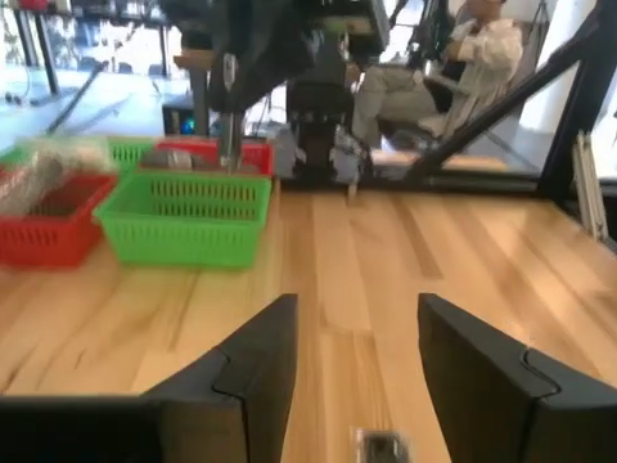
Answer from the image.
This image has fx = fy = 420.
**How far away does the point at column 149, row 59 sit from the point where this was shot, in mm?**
approx. 4008 mm

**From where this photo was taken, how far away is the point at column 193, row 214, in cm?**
approx. 48.3 cm

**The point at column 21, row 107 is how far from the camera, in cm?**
approx. 368.2 cm

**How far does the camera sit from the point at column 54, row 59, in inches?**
approx. 159.0 in

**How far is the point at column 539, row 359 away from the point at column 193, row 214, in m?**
approx. 0.450 m

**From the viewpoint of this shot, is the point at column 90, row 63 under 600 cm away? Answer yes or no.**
yes

